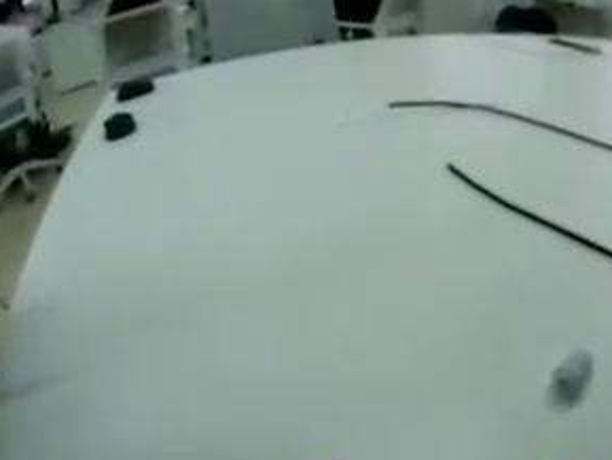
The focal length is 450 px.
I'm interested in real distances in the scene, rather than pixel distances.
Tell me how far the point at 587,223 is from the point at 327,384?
31.1 cm

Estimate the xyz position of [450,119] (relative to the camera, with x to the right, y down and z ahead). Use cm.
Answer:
(20.9, -17.0, 63.8)

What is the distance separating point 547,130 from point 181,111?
646 mm

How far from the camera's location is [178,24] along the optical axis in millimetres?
2151

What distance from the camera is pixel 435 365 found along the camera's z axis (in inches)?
11.19

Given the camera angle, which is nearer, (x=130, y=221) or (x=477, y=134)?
(x=130, y=221)

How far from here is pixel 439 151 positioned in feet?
1.797

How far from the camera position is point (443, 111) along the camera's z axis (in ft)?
2.197

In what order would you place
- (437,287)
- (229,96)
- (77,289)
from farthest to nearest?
(229,96) → (77,289) → (437,287)

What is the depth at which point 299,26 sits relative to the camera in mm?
1422

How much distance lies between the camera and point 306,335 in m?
0.326

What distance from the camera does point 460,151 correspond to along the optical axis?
1.782 feet

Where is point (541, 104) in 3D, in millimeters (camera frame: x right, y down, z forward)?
(391, -228, 677)

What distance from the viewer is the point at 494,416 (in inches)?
9.53

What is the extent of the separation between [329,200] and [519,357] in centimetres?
26.5

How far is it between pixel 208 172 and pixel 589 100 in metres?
0.683

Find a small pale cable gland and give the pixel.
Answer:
(572, 376)
